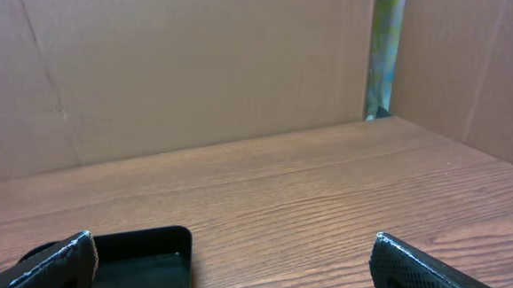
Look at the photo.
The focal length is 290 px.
### Can you see if the black tray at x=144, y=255 is left of the fingertips? Return JSON.
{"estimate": true}

### Along the gripper's pointing direction, would the black tray lie beyond a 14 cm advance? Return JSON.
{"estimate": true}

